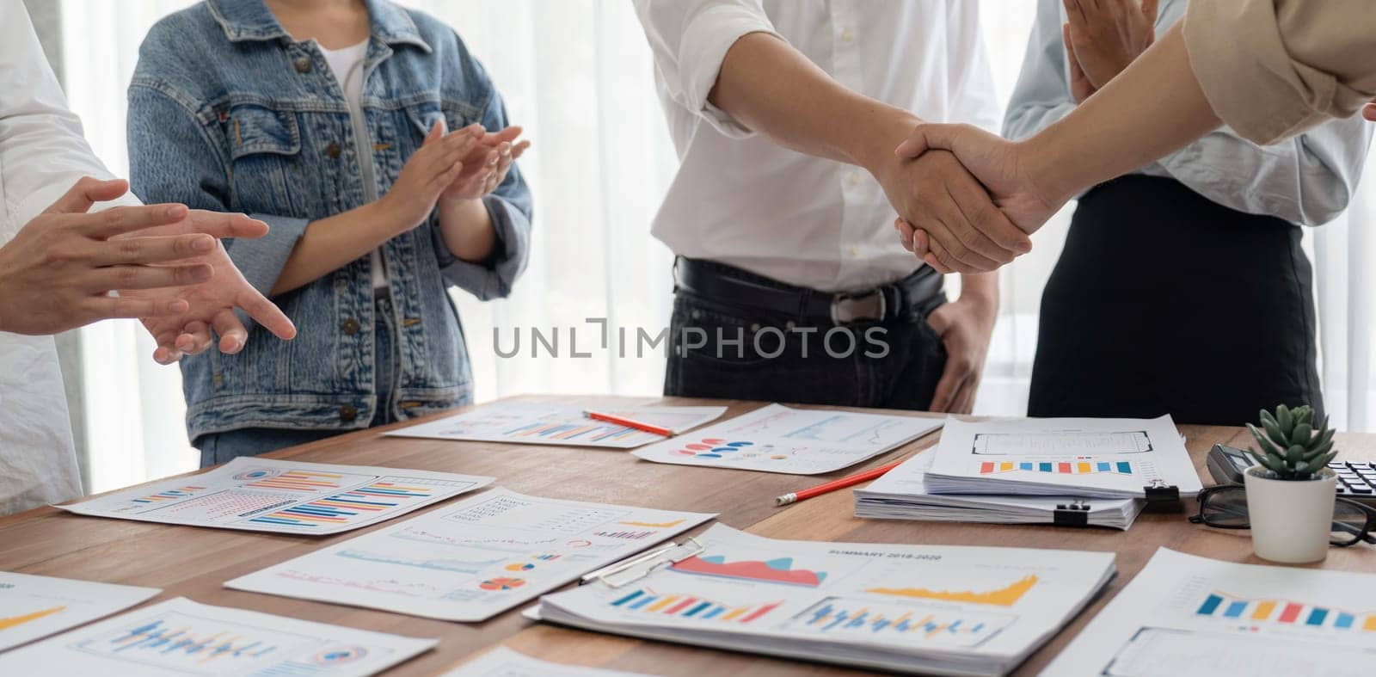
width (the red pencil at 837,484) ... 7 mm.
the red pencil at 837,484 vs the metal clip on clipboard at 644,563 closest ... The metal clip on clipboard.
depth at the document with line graph at 472,557 ... 1197 mm.
